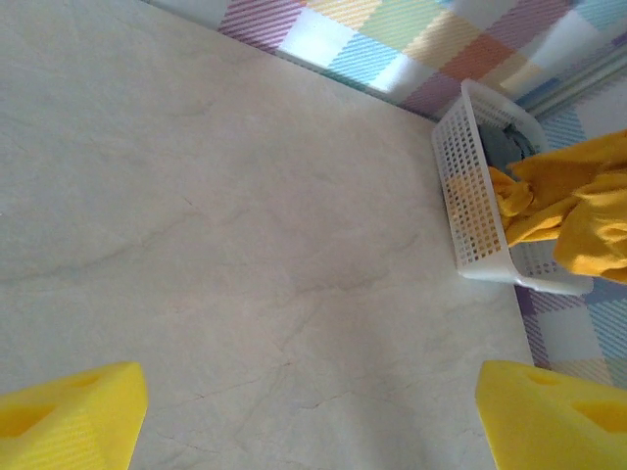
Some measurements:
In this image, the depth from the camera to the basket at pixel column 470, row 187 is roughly 59cm.
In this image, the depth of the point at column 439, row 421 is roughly 49cm.
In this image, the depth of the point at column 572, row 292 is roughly 59cm.
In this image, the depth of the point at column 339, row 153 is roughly 56cm.
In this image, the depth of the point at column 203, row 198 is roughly 42cm.
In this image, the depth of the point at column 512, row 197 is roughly 56cm.
